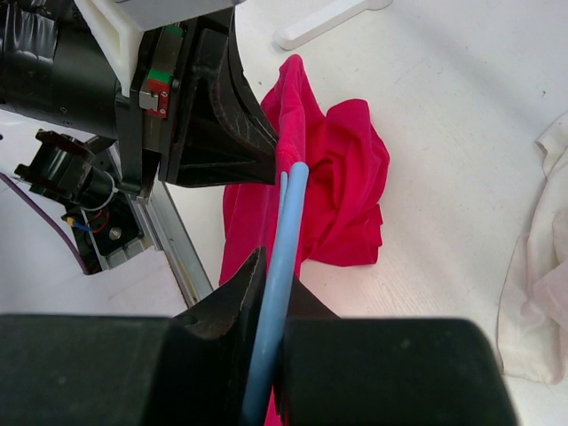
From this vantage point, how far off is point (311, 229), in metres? Around 0.440 metres.
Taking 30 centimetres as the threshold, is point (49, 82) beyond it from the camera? no
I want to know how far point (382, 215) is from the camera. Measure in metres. It's roughly 0.466 metres from the lens.
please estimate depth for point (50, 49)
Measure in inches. Point (50, 49) sits about 5.5 inches away.
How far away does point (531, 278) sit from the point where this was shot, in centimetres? About 39.5 centimetres from the camera.
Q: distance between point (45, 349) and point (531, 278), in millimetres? I'd say 478 millimetres.
